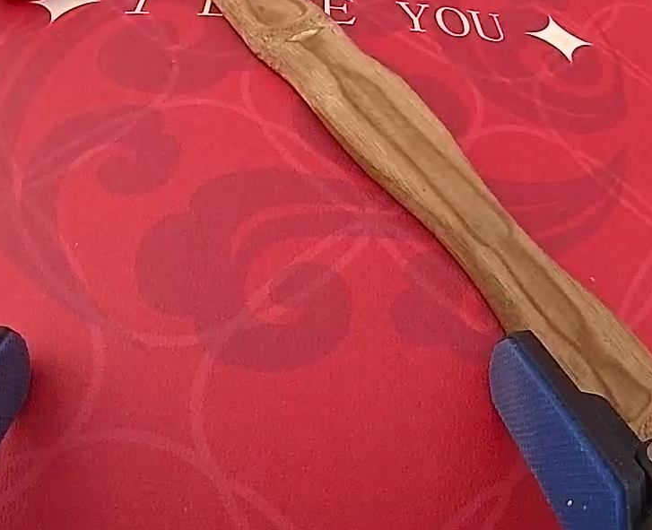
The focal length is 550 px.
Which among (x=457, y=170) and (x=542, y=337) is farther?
(x=457, y=170)

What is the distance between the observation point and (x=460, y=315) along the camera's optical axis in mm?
128

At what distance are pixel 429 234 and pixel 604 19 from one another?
0.497 feet

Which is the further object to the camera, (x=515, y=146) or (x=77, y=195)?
(x=515, y=146)

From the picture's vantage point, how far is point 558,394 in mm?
92

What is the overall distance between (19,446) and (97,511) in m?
0.02

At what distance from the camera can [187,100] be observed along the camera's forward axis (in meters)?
0.15

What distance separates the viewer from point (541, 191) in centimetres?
14.9

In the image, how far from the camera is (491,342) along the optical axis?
0.13 metres

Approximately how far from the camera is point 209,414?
111 millimetres

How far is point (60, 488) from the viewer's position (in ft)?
0.32

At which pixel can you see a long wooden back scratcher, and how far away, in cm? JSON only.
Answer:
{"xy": [342, 73], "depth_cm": 15.3}

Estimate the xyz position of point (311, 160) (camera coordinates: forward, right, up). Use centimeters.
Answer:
(14.6, -0.4, 2.8)

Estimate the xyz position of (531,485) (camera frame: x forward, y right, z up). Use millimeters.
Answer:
(109, 46, -49)

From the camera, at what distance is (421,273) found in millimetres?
133

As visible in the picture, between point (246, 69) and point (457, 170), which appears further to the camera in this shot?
point (246, 69)

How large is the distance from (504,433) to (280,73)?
0.12 m

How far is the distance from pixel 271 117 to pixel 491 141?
66 millimetres
